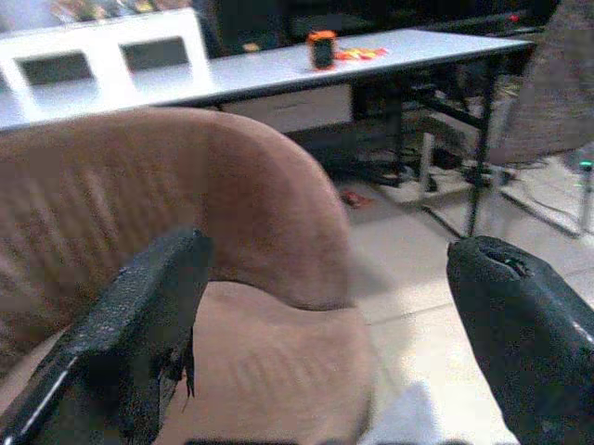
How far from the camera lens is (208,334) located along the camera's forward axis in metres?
0.638

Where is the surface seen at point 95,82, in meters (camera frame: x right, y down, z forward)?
(-0.672, -0.459, 1.228)

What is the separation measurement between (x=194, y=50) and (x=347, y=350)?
1.222 meters

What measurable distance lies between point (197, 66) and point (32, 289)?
88.3 cm

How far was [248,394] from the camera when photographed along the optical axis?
529 mm

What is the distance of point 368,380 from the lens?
0.537 metres

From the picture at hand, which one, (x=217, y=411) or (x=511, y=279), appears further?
(x=217, y=411)

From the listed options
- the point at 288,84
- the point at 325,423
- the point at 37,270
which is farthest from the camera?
the point at 288,84

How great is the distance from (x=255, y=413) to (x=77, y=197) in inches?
19.50

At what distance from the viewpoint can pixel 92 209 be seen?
2.275 feet

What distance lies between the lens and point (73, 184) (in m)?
0.685

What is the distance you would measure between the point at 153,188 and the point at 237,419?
437 mm

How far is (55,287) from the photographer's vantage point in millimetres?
681

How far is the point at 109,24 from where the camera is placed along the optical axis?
4.202ft

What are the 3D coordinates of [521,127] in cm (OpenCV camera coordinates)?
(57.5, -24.8, 98.1)

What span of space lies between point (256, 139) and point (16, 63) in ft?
3.686

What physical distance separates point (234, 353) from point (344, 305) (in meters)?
0.201

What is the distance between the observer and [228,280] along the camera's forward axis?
0.765m

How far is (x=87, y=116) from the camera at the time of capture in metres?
0.737

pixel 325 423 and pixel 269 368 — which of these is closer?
pixel 325 423

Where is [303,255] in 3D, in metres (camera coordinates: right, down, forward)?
(0.004, 0.056, 0.637)

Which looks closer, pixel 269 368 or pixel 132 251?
pixel 269 368

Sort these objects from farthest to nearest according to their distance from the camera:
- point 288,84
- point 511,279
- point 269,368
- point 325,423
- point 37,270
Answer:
1. point 288,84
2. point 37,270
3. point 269,368
4. point 325,423
5. point 511,279
